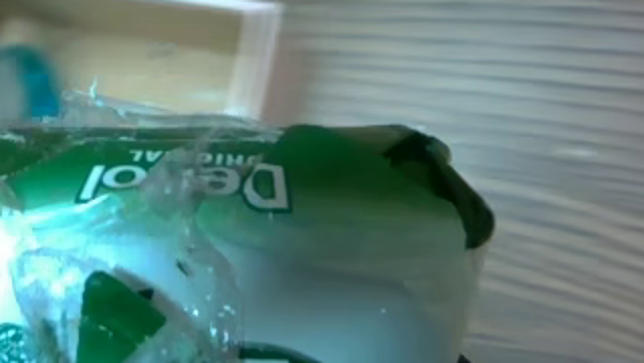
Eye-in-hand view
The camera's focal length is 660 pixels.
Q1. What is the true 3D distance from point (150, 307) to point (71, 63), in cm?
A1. 33.3 cm

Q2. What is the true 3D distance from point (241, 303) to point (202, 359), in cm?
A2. 0.7 cm

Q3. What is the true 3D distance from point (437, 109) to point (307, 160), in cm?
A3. 28.2 cm

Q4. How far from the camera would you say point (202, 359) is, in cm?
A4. 6.3 cm

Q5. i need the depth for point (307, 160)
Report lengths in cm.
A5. 6.8 cm

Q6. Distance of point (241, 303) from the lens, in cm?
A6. 6.2 cm

